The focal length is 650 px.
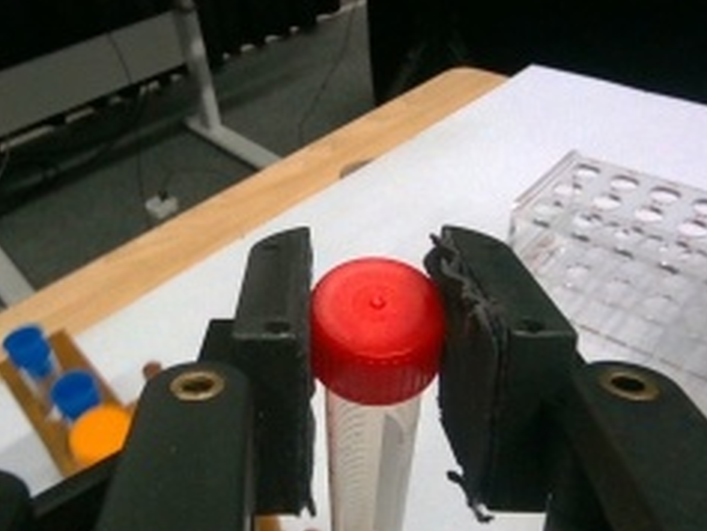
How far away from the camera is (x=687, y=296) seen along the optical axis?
344 millimetres

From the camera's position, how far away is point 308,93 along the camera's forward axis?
2.14 m

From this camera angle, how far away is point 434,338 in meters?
0.09

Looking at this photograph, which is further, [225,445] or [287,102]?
[287,102]

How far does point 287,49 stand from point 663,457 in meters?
2.59

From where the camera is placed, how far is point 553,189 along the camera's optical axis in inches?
15.31

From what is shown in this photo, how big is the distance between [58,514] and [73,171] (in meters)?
2.00

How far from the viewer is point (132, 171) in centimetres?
183.5

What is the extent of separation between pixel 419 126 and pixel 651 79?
71.3 centimetres

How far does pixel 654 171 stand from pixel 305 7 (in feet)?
7.48

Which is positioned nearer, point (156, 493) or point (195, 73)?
point (156, 493)

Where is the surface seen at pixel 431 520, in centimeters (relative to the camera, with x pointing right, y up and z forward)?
(3.6, -12.1, 31.0)

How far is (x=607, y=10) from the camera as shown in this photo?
119.3 centimetres

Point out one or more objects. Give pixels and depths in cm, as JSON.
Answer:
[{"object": "orange cap", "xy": [99, 431], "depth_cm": 20.8}, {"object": "plastic rack", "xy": [681, 258], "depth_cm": 34.5}, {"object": "bright red cap", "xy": [374, 326], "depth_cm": 8.9}]

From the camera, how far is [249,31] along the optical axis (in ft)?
7.94

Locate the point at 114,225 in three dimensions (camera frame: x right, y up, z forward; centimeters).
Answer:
(-61.7, 10.4, 162.9)

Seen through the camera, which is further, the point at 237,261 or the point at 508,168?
the point at 508,168

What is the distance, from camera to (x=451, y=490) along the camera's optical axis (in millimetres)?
322
